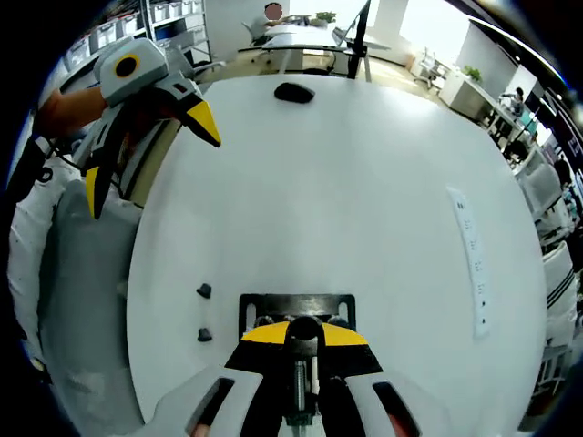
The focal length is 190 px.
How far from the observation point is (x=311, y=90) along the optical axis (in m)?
0.37

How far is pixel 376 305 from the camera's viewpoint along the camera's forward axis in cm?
22.2

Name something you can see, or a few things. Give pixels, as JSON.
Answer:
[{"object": "dark rubber stopper", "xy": [305, 329]}]

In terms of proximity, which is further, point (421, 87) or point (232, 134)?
point (421, 87)

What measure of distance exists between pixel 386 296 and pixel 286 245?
0.15 metres

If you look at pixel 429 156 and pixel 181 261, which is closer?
pixel 181 261

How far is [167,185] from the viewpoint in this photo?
276 mm

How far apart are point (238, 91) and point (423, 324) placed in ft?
2.12

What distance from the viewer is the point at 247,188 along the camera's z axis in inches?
10.91

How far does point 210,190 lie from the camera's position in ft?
0.90

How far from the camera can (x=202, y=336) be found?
0.601 ft

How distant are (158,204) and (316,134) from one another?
31.2cm

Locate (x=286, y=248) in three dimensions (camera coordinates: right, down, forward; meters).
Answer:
(-0.017, 0.019, 0.245)

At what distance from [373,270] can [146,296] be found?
324 mm

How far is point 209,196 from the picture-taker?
0.884 ft

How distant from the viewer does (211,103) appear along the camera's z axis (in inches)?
14.90

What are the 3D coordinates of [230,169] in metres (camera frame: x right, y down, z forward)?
(-0.114, -0.104, 0.290)

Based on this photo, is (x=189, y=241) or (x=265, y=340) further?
(x=189, y=241)
